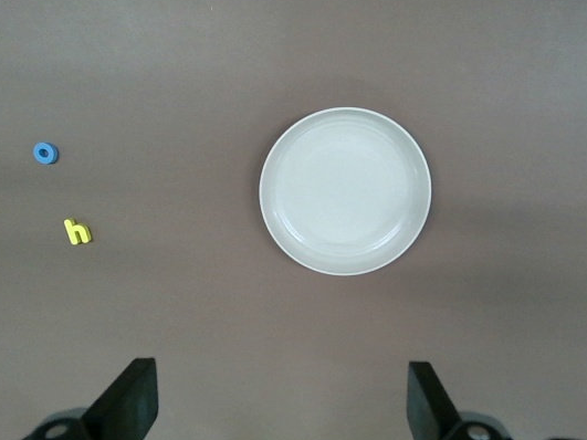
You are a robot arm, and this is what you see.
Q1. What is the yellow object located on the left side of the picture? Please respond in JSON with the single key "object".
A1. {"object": "small yellow piece shaped like the letter h"}

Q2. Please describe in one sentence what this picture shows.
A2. An empty, round, whitish plate rests on a plain greyish-brown surface, with a small blue ring-shaped piece and a small yellow letter-shaped piece to its left and two dark gripper fingers at the bottom edge.

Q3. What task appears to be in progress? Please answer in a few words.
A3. Possibly picking up small letter-shaped pieces

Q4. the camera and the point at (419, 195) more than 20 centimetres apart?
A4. Yes

